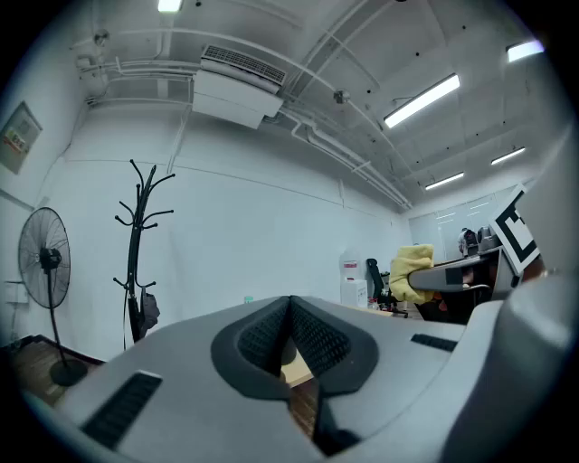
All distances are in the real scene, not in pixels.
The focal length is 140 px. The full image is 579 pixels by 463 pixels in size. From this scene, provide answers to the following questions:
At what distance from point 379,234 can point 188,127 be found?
4.658m

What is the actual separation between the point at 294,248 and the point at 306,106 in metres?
2.242

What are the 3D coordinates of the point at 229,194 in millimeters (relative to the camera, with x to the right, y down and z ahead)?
(-702, -398, 1506)

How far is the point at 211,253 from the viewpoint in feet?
4.180

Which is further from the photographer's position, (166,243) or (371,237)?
(371,237)

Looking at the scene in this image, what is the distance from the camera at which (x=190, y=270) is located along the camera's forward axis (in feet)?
3.701

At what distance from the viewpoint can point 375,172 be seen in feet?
8.744

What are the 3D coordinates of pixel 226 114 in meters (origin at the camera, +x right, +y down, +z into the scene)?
(-0.820, -1.502, 1.392)

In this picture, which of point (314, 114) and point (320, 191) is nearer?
point (314, 114)

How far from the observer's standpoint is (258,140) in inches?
75.24

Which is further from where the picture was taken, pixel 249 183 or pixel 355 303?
pixel 355 303

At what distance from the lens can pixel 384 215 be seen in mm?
3969

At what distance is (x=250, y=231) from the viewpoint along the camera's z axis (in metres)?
1.553

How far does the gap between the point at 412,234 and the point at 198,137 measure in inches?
308.71

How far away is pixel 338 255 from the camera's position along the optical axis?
90.88 inches

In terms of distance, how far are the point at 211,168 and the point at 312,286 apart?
205.1cm

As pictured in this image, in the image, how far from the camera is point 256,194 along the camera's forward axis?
5.564ft
